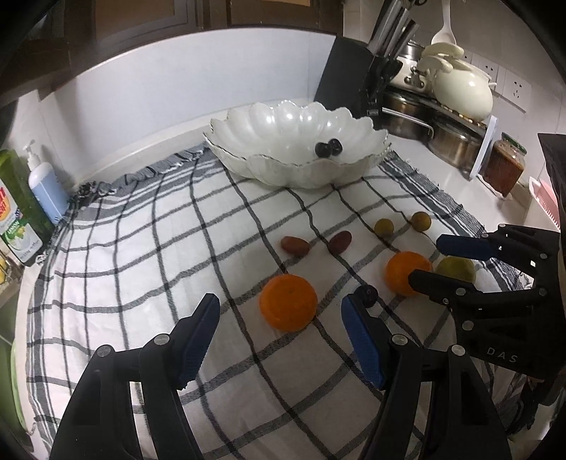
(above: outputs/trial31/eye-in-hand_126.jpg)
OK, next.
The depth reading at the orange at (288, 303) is 0.151 metres.
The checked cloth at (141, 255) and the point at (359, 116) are 0.438 metres apart.
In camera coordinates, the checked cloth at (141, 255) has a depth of 0.219 metres.
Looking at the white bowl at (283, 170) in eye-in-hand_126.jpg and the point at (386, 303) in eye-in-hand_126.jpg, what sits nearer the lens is the point at (386, 303) in eye-in-hand_126.jpg.
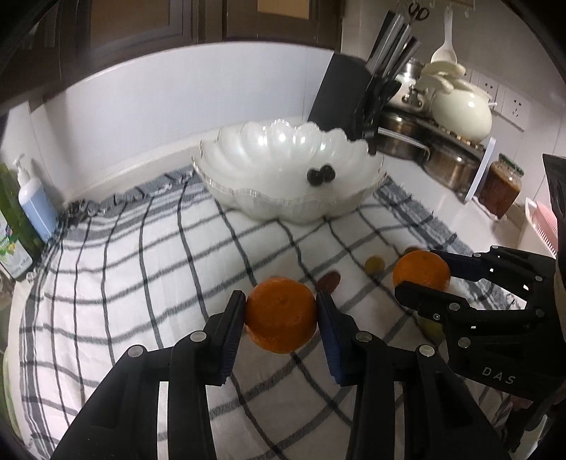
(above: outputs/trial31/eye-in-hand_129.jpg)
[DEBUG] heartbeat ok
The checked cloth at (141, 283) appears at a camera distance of 0.210 metres.
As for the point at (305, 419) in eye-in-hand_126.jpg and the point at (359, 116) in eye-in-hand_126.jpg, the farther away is the point at (359, 116) in eye-in-hand_126.jpg.
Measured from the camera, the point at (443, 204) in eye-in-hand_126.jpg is 0.273 metres away.
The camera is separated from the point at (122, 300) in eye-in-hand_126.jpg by 0.179 metres.
